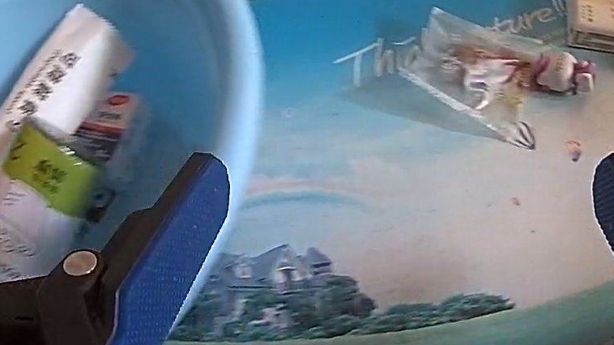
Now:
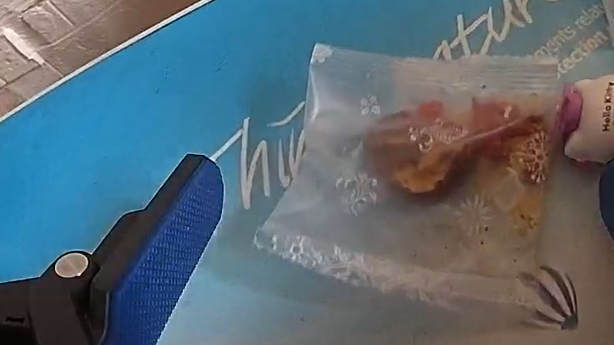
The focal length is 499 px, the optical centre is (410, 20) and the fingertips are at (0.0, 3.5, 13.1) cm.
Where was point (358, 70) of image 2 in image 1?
[453, 22]
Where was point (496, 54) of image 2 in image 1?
[515, 34]
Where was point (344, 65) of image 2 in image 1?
[446, 18]
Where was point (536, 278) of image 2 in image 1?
[518, 125]
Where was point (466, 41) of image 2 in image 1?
[498, 28]
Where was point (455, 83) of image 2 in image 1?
[495, 39]
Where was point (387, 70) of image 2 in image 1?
[466, 26]
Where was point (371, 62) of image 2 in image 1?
[459, 21]
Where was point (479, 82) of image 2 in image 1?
[506, 42]
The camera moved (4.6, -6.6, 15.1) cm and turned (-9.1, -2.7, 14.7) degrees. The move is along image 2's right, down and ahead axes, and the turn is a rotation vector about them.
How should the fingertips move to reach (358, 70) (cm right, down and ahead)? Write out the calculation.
Match in image 1: (453, 22)
Lens distortion: small
With the camera's turn undone = (453, 22) rotated by (9.1, 2.7, -14.7) degrees = (466, -72)
Disparity in y = -72 - 70 = -142 px
Pixels from centre = -72 - 20 = -92 px
Depth = (focal length * move down - pixels from centre * move ahead) / disparity = (499 * (-6.6) - (-92) * 15.1) / (-142) = (-3293.4 - (-1389.2)) / (-142) = -1904.2 / (-142) = 13.4 cm
Right of the camera = (x - centre x) * depth / focal length = (358 - 410) * 13.4 / 499 = -1.4 cm
Down from the camera = (y - centre y) * depth / focal length = (70 - 20) * 13.4 / 499 = 1.3 cm
From the fingertips = (right, down, depth) - fingertips = (-1.4, 1.3, 13.4) - (0.0, 3.5, 13.1) = (-1.4, -2.2, 0.3) cm
Is that point where the fingertips would close? no
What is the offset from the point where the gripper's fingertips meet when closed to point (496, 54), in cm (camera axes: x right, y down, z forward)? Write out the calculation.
Match in image 1: (515, 34)
Lens distortion: small
With the camera's turn undone = (515, 34) rotated by (9.1, 2.7, -14.7) degrees = (531, -76)
Disparity in y = -76 - 54 = -130 px
Pixels from centre = -76 - 20 = -96 px
Depth = (focal length * move down - pixels from centre * move ahead) / disparity = (499 * (-6.6) - (-96) * 15.1) / (-130) = (-3293.4 - (-1449.6)) / (-130) = -1843.8 / (-130) = 14.2 cm
Right of the camera = (x - centre x) * depth / focal length = (496 - 410) * 14.2 / 499 = 2.4 cm
Down from the camera = (y - centre y) * depth / focal length = (54 - 20) * 14.2 / 499 = 1.0 cm
From the fingertips = (right, down, depth) - fingertips = (2.4, 1.0, 14.2) - (0.0, 3.5, 13.1) = (2.4, -2.5, 1.1) cm
Is that point where the fingertips would close? no
